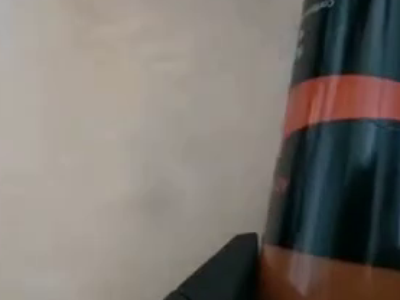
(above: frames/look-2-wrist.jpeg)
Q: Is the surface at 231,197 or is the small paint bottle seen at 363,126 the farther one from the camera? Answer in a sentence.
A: Comparing the surface at 231,197 with the small paint bottle seen at 363,126, the object at greater depth is the surface at 231,197.
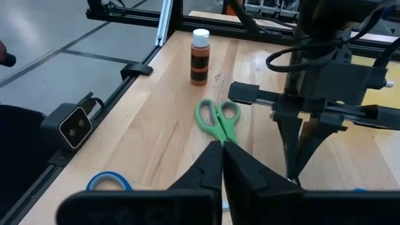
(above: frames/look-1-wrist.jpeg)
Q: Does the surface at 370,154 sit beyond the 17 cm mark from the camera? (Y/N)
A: Y
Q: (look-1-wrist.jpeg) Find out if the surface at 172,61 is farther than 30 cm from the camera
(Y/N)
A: Y
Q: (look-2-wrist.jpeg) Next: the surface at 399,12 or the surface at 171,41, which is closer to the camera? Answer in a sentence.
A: Weighing the surface at 399,12 against the surface at 171,41 for camera distance, the nearer is the surface at 399,12.
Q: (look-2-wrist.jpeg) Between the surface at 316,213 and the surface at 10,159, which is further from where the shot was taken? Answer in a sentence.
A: Comparing the surface at 10,159 with the surface at 316,213, the object at greater depth is the surface at 10,159.
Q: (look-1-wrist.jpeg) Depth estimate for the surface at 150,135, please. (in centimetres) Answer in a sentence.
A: The z-distance from the camera to the surface at 150,135 is 29.2 cm.
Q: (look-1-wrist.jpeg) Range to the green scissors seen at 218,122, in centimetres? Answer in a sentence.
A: The green scissors seen at 218,122 appear at a camera distance of 31.0 cm.
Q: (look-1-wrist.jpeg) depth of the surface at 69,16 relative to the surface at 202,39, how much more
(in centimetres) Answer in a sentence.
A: The offset in depth of the surface at 69,16 relative to the surface at 202,39 is 228.9 cm.
